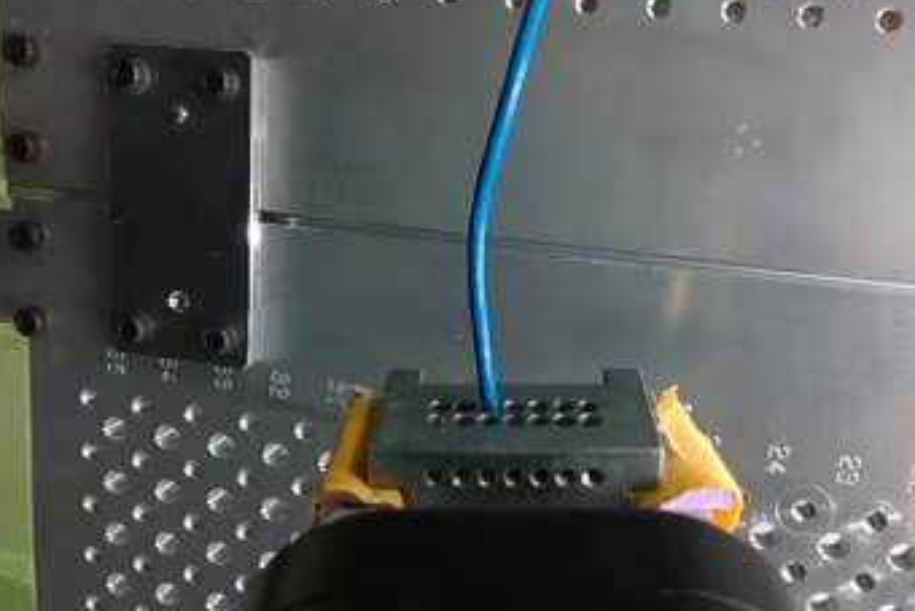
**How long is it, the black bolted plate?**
0.098 metres, roughly.

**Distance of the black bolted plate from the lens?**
The black bolted plate sits about 0.259 metres away.

